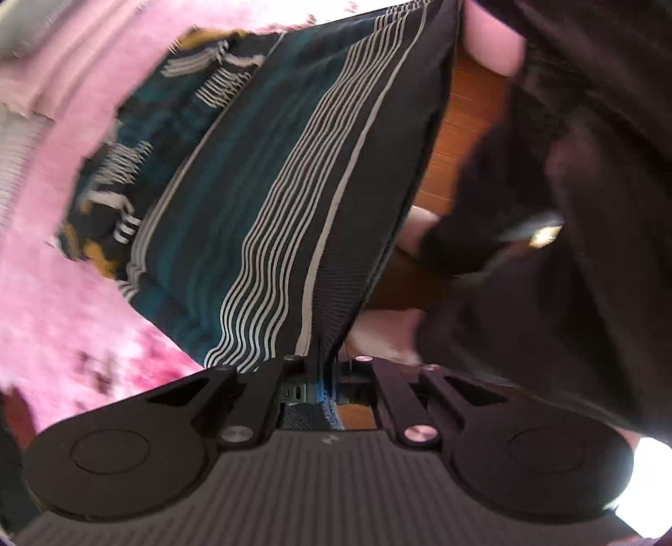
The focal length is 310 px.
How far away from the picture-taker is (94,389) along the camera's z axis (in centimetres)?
34.6

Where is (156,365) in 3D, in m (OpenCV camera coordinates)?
(-0.224, 0.107, 0.337)

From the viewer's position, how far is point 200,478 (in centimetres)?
4.7

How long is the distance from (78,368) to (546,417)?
55.7cm

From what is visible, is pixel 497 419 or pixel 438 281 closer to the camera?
pixel 497 419

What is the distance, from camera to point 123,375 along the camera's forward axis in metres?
0.342

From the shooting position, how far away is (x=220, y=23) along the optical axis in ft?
1.543

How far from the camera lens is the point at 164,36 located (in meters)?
0.501

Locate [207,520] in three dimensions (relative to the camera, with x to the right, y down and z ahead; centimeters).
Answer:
(-2.1, 3.9, 3.7)

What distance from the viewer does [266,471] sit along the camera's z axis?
0.051m

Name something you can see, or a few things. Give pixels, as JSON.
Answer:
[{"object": "pink blanket", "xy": [63, 315]}, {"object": "striped garment", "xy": [294, 177]}]

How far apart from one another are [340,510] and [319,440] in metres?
0.020

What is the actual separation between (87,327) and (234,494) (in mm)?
488

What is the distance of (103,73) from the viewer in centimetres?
51.9

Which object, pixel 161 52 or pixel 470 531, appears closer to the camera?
pixel 470 531

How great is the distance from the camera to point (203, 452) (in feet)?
0.176

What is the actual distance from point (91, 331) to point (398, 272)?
69.8 centimetres

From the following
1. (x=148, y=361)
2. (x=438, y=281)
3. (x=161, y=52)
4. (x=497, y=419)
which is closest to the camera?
(x=497, y=419)
